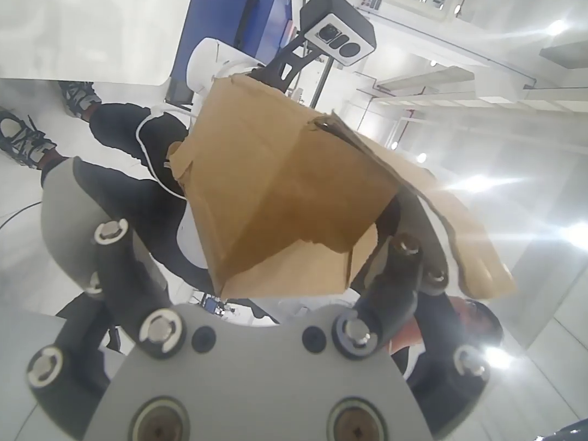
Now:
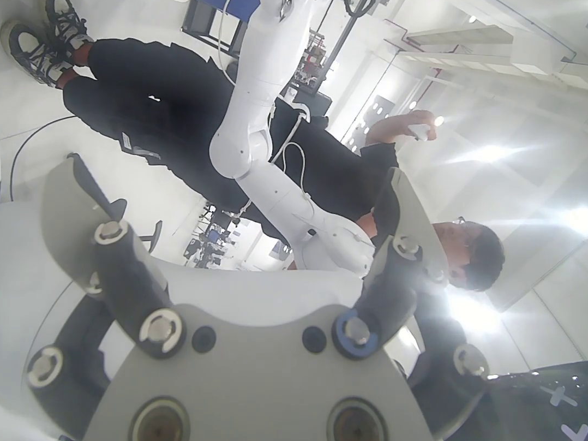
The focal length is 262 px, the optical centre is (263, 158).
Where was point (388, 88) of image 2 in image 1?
[369, 132]
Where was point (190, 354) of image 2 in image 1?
on the gripper
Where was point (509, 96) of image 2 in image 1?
[482, 127]
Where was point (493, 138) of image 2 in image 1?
[477, 168]
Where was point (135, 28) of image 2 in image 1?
hidden
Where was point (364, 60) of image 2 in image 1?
[341, 110]
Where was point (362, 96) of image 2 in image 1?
hidden
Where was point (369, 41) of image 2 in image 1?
[343, 92]
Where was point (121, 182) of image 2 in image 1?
hidden
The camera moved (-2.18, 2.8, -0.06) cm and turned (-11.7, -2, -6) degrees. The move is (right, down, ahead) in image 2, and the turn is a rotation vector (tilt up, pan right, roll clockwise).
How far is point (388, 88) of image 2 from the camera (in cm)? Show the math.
In image 1: (369, 132)
Lens distortion: small
With the camera's turn undone = (369, 132) rotated by (11.7, 2, 6) degrees = (389, 88)
Disparity in x = 389 − 388 = 1 px, too small to triangulate
Depth ≈ 722.8 cm
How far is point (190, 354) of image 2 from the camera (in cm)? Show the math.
In image 1: it moves with the camera, so can't triangulate
Depth ≈ 5.5 cm
